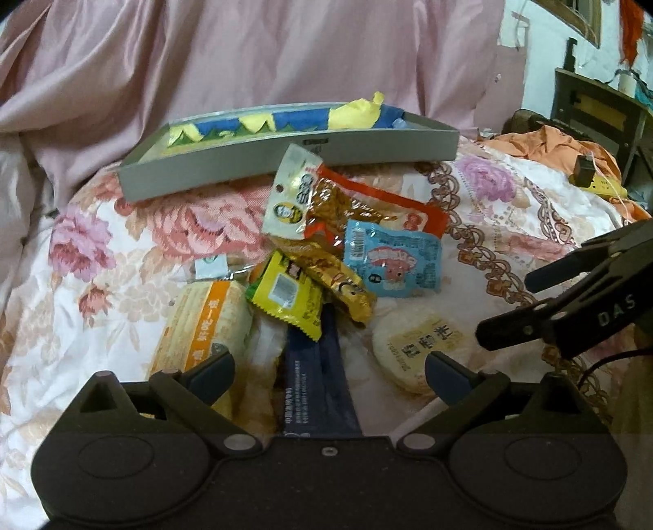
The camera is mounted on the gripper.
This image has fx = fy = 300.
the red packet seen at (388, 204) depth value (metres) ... 0.264
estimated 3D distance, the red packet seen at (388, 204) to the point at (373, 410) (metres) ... 0.175
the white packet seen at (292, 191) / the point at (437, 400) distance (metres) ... 0.199
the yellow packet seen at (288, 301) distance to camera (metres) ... 0.198
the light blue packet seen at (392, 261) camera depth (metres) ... 0.256
